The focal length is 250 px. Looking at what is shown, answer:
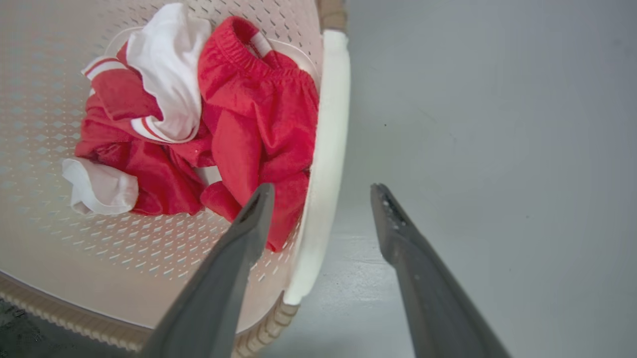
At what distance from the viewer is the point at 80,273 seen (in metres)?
0.185

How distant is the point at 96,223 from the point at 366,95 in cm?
30.0

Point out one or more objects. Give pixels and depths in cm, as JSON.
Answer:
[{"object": "basket", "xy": [99, 258], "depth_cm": 20.2}]

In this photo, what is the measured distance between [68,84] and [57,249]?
0.169 m

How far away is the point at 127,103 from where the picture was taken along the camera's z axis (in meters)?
0.205

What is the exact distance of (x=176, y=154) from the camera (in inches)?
9.52

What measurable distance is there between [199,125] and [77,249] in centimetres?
14.9

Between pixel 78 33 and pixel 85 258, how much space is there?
0.711ft

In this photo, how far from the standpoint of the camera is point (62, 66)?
238 millimetres

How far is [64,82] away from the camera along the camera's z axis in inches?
9.58

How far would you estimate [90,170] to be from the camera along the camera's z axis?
212 mm

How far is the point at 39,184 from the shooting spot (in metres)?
0.223

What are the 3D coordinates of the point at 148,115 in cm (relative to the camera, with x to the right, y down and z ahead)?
(-14.2, -5.3, 20.8)

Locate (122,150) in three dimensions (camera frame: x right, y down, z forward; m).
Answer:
(-0.189, -0.026, 0.238)

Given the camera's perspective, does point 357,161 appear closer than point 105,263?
No

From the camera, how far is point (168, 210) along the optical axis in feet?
0.813
